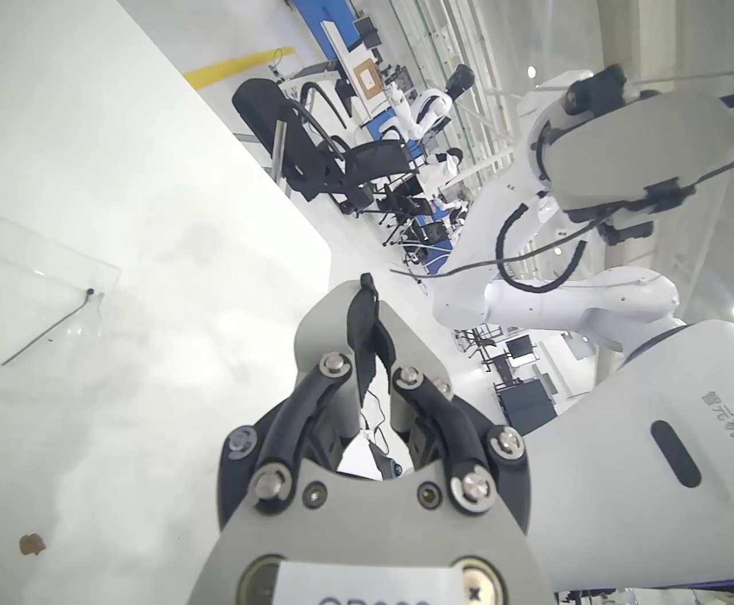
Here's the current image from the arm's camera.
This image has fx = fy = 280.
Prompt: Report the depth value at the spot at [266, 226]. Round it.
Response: Roughly 47 centimetres from the viewpoint.

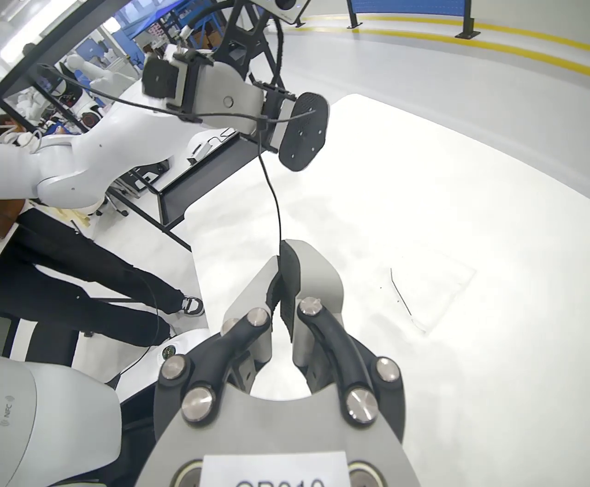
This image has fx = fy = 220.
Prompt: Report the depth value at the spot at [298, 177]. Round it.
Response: Roughly 51 centimetres from the viewpoint.

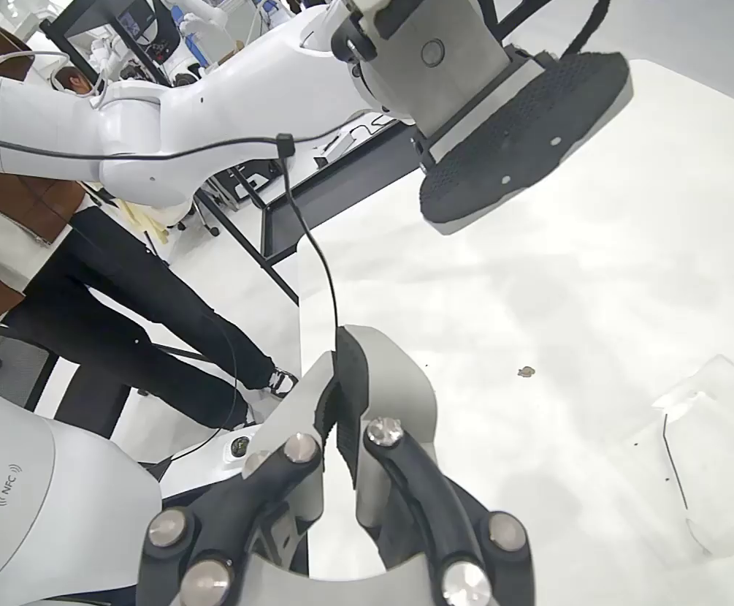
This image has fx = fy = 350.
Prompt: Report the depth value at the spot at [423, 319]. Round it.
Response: Roughly 41 centimetres from the viewpoint.

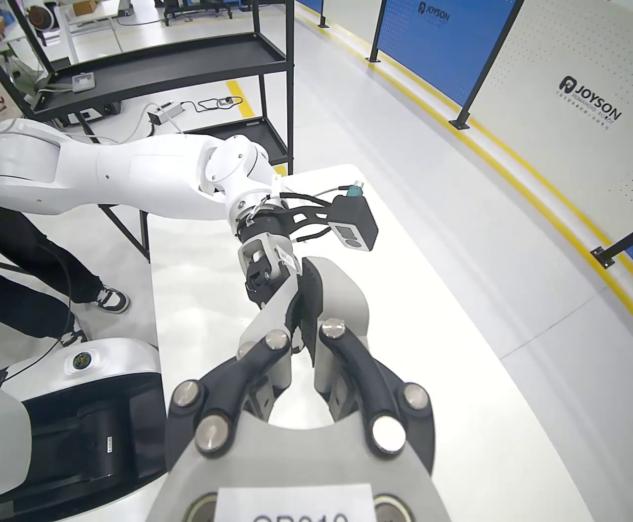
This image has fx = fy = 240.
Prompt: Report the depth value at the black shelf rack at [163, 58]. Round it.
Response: Roughly 75 centimetres from the viewpoint.

